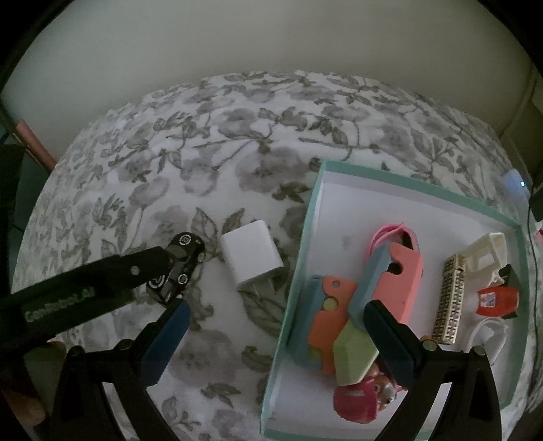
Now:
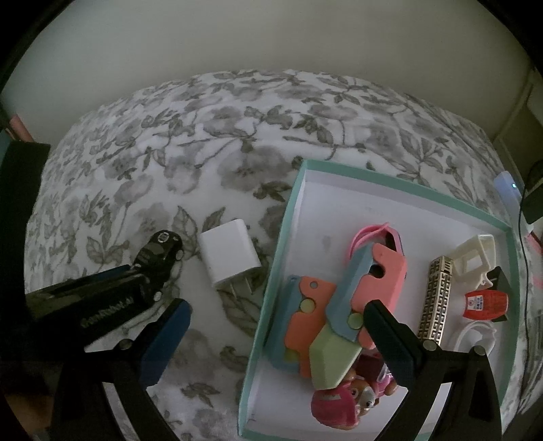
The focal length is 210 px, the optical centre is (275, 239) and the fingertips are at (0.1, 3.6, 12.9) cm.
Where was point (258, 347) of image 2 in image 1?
[282, 346]
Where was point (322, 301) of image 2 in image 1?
[345, 299]
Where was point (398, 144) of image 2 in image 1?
[411, 144]
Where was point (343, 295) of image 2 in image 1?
[364, 293]
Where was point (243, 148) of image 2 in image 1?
[260, 150]
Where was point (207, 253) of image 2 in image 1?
[229, 255]
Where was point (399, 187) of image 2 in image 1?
[414, 187]
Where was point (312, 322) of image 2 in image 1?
[334, 320]
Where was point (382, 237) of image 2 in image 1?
[399, 237]
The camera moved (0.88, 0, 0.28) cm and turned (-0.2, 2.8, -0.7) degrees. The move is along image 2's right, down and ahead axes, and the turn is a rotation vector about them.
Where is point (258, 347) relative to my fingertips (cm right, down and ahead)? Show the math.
Match in image 1: (282, 346)
Lens distortion: too large to triangulate
Depth by eye ~ 12.6 cm
Right of the camera ~ -1.1 cm
Down from the camera ~ 7.3 cm
Offset = (right, down, depth) - fingertips = (-1.1, 7.3, 12.6) - (0.1, 3.6, 12.9) = (-1.2, 3.7, -0.3) cm
Would the fingertips close on that exact spot? no
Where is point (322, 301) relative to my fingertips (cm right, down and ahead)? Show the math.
Match in image 1: (345, 299)
Lens distortion: too large to triangulate
Depth by eye ~ 13.5 cm
Right of the camera ~ 3.2 cm
Down from the camera ~ 4.2 cm
Offset = (right, down, depth) - fingertips = (3.2, 4.2, 13.5) - (0.1, 3.6, 12.9) = (3.1, 0.6, 0.6) cm
Would the fingertips close on that exact spot? maybe
